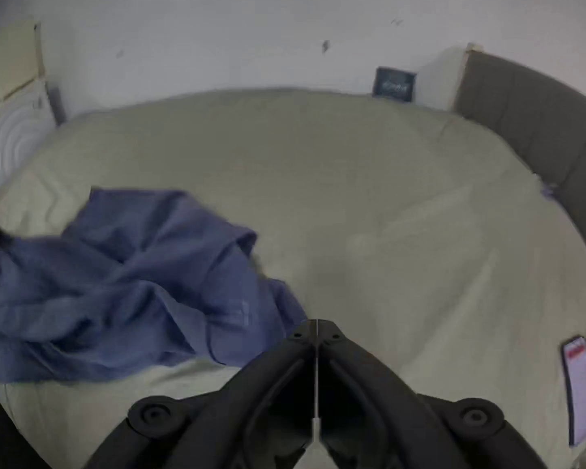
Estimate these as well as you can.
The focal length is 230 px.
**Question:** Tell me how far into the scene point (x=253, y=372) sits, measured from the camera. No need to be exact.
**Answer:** Close to 7 cm.

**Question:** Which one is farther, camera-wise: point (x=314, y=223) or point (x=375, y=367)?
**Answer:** That would be point (x=314, y=223).

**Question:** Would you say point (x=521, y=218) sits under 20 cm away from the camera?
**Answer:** no

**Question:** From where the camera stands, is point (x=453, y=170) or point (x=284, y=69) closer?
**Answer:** That's point (x=453, y=170).

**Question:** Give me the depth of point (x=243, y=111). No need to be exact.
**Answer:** About 53 cm from the camera.

